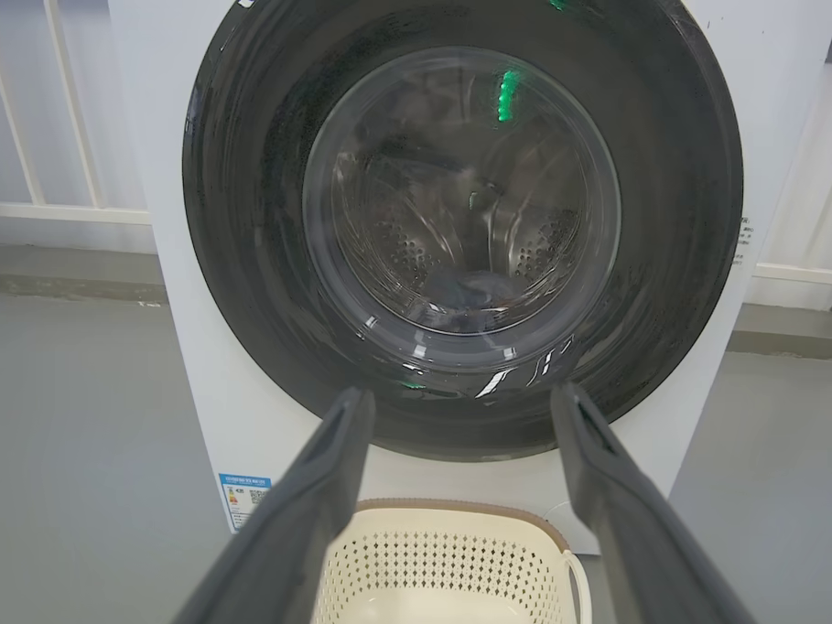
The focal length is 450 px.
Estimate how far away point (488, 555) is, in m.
0.54
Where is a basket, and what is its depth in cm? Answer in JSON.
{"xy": [446, 582], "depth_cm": 55.6}
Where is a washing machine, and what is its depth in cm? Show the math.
Position in the image: (462, 179)
Opposite edges: (164, 275), (750, 275)
Span in the image = 750 − 164 = 586 px
Physical span ≈ 54.9 cm
Distance = focal length × physical span / span in the image = 450 × 54.9 / 586 = 42.2 cm
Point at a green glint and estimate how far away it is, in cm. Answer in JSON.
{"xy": [511, 76], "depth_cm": 34.7}
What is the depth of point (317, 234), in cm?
41.8
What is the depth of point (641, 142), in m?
0.34
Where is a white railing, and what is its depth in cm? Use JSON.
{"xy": [48, 213], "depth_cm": 108.7}
